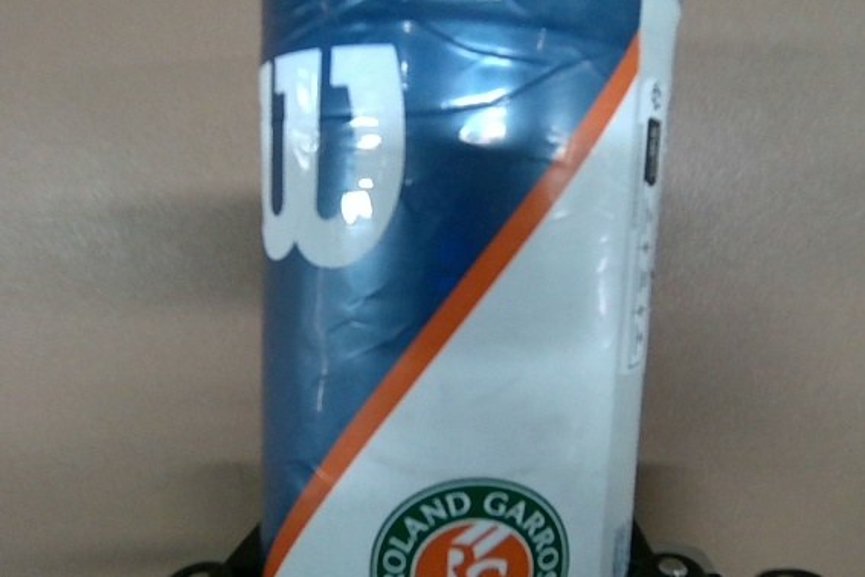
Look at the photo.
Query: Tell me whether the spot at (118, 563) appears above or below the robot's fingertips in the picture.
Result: below
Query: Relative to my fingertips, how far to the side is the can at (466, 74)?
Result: right by 0.7 cm
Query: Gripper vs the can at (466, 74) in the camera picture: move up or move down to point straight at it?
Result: up
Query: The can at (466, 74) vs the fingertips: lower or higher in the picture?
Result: higher
